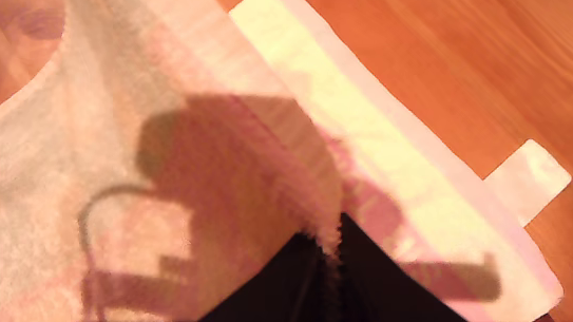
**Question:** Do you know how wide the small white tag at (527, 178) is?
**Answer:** Probably around 1.4 in.

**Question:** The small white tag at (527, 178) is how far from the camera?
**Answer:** That's 9.6 in.

